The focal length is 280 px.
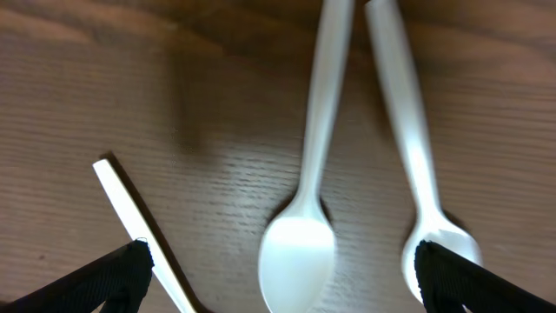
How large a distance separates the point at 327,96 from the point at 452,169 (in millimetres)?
72

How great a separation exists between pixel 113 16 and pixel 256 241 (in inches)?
5.01

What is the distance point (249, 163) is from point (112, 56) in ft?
0.26

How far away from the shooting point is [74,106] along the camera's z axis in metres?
0.14

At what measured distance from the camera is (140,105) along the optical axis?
0.13 metres

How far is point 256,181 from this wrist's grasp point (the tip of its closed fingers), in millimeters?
53

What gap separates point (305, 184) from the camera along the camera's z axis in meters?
0.14

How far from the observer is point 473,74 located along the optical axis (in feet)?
0.41

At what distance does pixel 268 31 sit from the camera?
0.12 meters

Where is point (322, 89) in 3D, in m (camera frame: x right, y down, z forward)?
(0.019, -0.031, 0.129)

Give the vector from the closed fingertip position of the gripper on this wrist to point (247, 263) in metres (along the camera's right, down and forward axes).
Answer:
(-0.018, 0.025, 0.062)

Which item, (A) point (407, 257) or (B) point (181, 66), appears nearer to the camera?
(B) point (181, 66)

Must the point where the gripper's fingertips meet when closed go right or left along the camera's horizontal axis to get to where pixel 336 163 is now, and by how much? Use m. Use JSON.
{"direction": "right", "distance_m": 0.028}

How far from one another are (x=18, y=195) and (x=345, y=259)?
0.18 m

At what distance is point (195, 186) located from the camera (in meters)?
0.14

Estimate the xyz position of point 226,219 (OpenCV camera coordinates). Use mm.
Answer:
(-29, 33, 150)

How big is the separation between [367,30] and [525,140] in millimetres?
92

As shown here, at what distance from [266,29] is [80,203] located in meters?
0.13

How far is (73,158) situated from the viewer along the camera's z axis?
0.14m

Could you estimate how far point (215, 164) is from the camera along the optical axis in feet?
0.46

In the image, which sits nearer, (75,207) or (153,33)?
(153,33)

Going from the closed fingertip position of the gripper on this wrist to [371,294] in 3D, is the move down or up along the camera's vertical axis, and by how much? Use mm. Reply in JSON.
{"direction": "down", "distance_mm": 45}

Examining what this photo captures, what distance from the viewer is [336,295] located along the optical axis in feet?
0.53

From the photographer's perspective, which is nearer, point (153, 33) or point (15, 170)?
point (153, 33)

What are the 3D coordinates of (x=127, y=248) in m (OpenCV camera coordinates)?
(-0.046, 0.028, 0.085)
